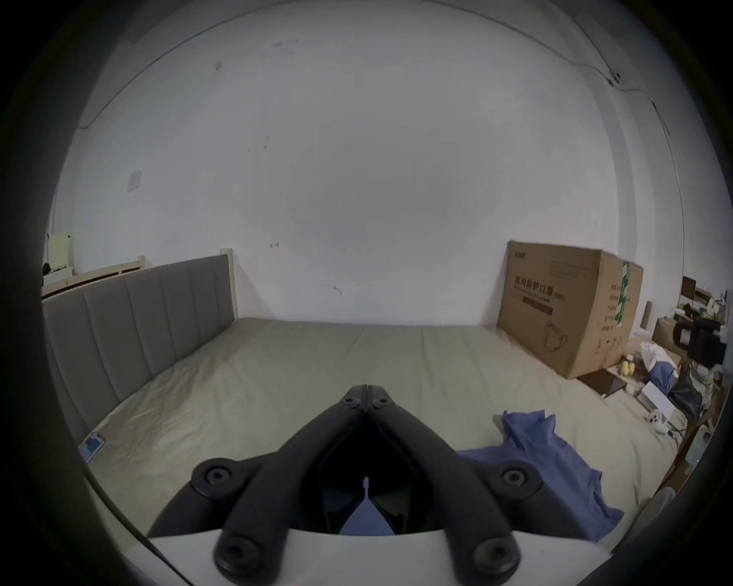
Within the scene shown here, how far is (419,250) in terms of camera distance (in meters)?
1.033

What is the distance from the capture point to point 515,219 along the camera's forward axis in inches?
38.89

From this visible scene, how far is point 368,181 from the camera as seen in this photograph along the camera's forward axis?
951 mm

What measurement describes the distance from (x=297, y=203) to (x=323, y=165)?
230 millimetres

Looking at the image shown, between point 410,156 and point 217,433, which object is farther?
point 410,156

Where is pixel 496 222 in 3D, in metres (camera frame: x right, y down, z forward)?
(0.700, -0.383, 0.996)

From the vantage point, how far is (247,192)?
3.104ft

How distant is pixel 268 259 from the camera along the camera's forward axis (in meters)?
1.034

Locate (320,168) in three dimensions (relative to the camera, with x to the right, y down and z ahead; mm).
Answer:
(-226, -614, 931)

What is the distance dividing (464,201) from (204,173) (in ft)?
4.831

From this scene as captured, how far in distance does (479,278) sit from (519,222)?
42.1 cm

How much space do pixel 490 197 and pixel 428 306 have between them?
685 millimetres

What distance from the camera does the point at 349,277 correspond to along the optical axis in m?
1.063

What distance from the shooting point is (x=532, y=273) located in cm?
83.5

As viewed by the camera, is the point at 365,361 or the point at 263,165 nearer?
the point at 365,361

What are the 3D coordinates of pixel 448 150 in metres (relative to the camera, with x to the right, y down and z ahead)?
(0.419, -0.739, 0.906)

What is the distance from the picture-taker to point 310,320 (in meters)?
1.119

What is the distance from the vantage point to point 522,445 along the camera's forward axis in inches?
12.57

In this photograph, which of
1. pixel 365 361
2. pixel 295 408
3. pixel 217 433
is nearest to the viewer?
pixel 217 433

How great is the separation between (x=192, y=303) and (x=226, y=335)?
0.223 meters

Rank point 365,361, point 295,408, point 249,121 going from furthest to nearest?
point 249,121
point 365,361
point 295,408

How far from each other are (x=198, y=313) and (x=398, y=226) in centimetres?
99.9
